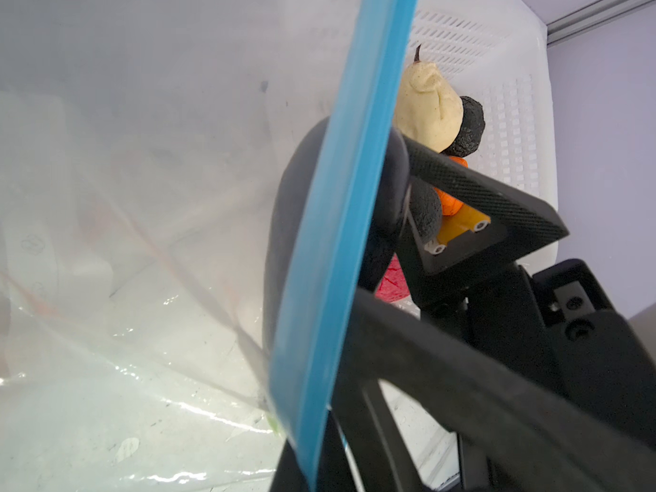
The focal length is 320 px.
### Camera distance of pixel column 160, row 378, in millimeters? No need to be exact. Digits only.
226

### How far away from the viewer does pixel column 182, row 278 sit, in millimeters? No need to be exact. Digits only.
234

### How far is pixel column 117, row 372 from me, looking through this camera, in millimeters? No need to be exact. Digits only.
210

### Tell me whether pixel column 586, row 63 is closer to the camera than pixel column 40, row 273.
nope

